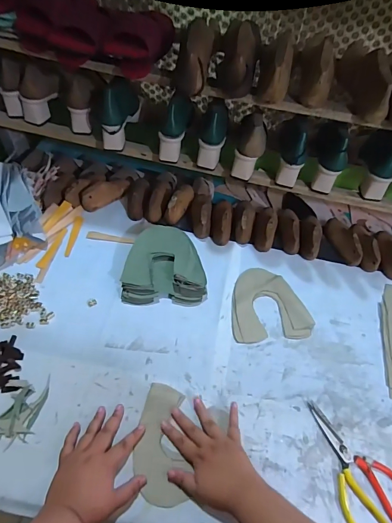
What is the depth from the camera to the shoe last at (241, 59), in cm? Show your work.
Opposite edges: (246, 20), (229, 98)
Real size across the line of sight ≈ 15.5 cm
Size in the image = √((246 − 229)² + (98 − 20)²) = 80 px
Focal length ≈ 340 px
Depth = focal length × real size / size in the image = 340 × 15.5 / 80 = 65.9 cm
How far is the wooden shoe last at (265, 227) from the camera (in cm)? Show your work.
Opposite edges: (269, 207), (261, 252)
Real size across the line of sight ≈ 10.8 cm
Size in the image = √((269 − 261)² + (252 − 207)²) = 46 px
Depth = focal length × real size / size in the image = 340 × 10.8 / 46 = 79.8 cm
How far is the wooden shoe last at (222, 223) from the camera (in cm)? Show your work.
Opposite edges: (223, 200), (219, 246)
Real size across the line of sight ≈ 11.1 cm
Size in the image = √((223 − 219)² + (246 − 200)²) = 46 px
Depth = focal length × real size / size in the image = 340 × 11.1 / 46 = 82.0 cm
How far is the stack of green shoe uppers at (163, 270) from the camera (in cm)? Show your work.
Opposite edges: (120, 279), (206, 278)
Real size across the line of sight ≈ 18.7 cm
Size in the image = √((206 − 120)² + (279 − 278)²) = 86 px
Depth = focal length × real size / size in the image = 340 × 18.7 / 86 = 73.9 cm
